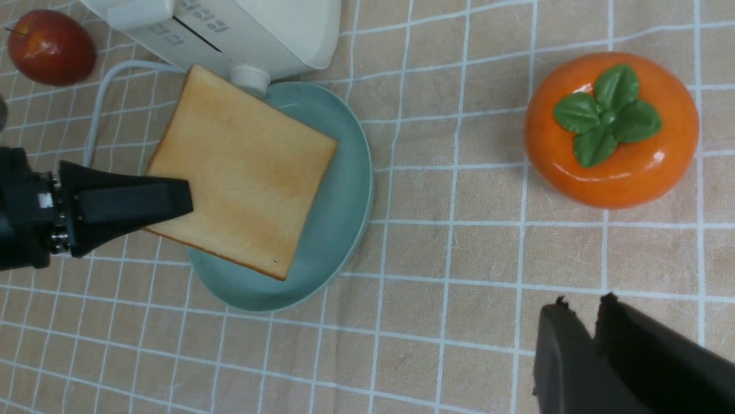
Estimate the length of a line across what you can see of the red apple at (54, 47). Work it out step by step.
Actual size ≈ 8.2 cm
Endpoints: (21, 73), (81, 26)
Apparent size = √((81 - 21)² + (73 - 26)²) = 76 px
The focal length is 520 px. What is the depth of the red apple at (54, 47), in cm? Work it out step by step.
Distance = focal length · actual size / apparent size = 520 · 8.2 / 76 = 56.1 cm
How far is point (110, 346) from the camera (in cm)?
50.8
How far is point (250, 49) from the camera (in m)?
0.38
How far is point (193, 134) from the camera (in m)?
0.34
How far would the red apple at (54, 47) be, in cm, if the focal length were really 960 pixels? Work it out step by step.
Distance = focal length · actual size / apparent size = 960 · 8.2 / 76 = 103.6 cm
